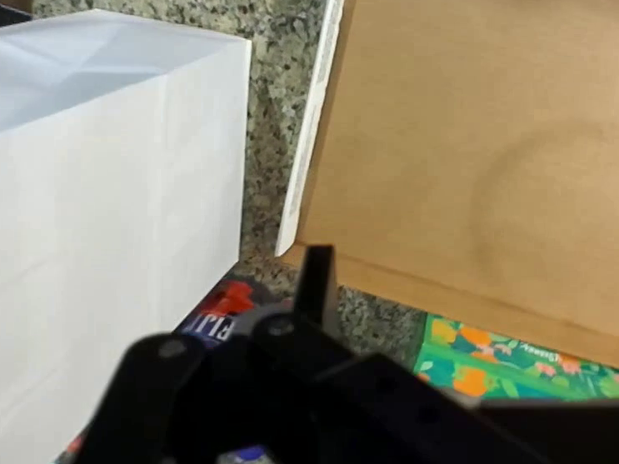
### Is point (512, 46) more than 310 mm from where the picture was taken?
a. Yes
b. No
a. Yes

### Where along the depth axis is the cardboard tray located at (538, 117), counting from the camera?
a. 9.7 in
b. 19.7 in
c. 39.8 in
b. 19.7 in

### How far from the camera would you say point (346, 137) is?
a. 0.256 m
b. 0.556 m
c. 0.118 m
b. 0.556 m

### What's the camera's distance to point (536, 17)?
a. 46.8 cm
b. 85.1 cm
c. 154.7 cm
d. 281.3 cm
a. 46.8 cm

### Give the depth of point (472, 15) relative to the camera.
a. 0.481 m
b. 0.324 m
a. 0.481 m

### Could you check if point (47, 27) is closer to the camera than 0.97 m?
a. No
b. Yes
b. Yes

